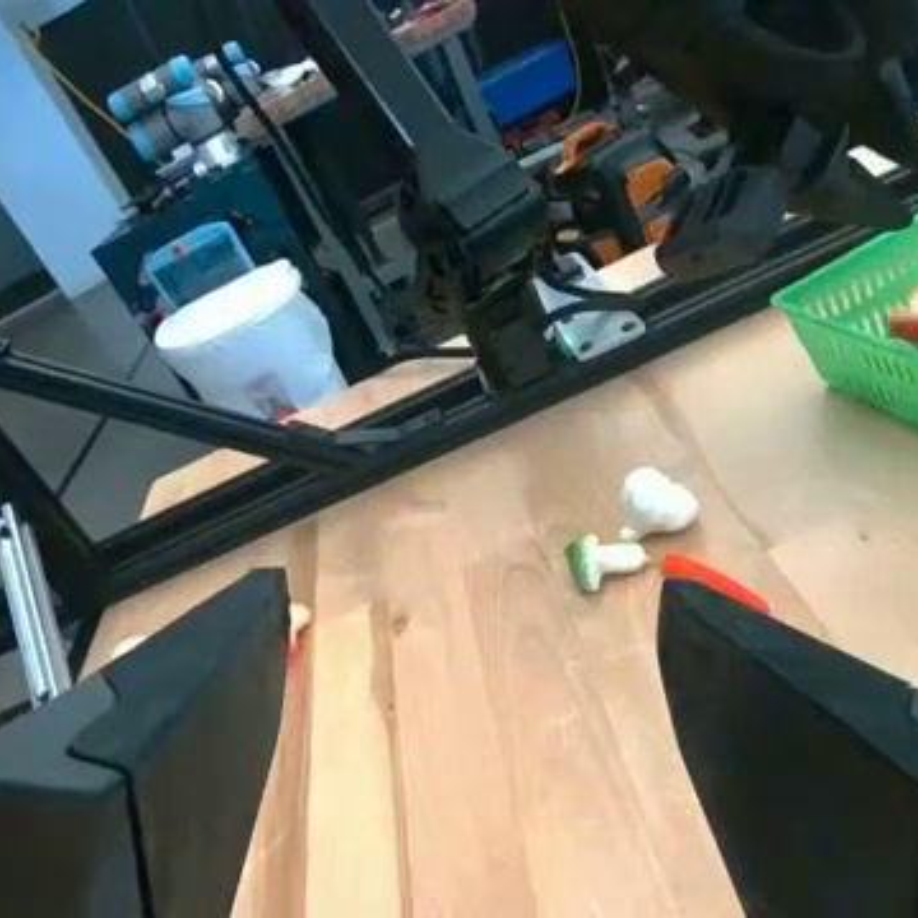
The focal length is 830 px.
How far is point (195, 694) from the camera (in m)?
0.070
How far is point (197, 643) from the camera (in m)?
0.080
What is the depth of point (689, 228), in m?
0.339
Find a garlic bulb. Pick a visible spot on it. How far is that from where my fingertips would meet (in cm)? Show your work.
Where the fingertips would meet: pixel (481, 603), depth: about 10.9 cm
Garlic bulb: pixel (659, 501), depth: about 40.2 cm
Forward = object depth - fingertip depth = 40.2 - 10.9 = 29.3 cm
Right of the fingertips: about 11.5 cm
Down from the fingertips: about 0.0 cm
Straight-line distance = sqrt(forward^2 + right^2 + down^2) = sqrt(29.3^2 + 11.5^2 + 0.0^2) = 31.5 cm
